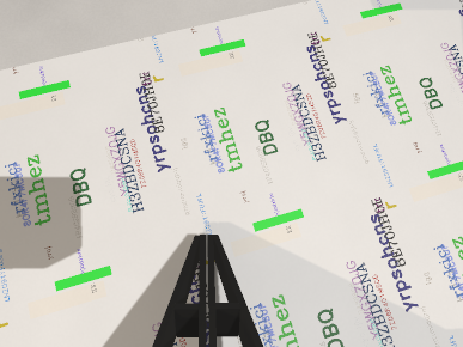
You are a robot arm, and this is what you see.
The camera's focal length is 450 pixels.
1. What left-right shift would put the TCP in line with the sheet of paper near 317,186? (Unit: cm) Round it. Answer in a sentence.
The left-right offset of the sheet of paper near 317,186 with respect to the end effector is 4 centimetres to the right.
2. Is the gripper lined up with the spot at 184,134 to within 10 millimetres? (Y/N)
N
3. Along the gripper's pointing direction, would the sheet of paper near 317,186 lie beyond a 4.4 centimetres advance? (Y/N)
N
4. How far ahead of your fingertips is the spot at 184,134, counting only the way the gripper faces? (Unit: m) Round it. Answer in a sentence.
Only counting the approach direction, the spot at 184,134 is forward of the fingertip plane by 0.03 metres.
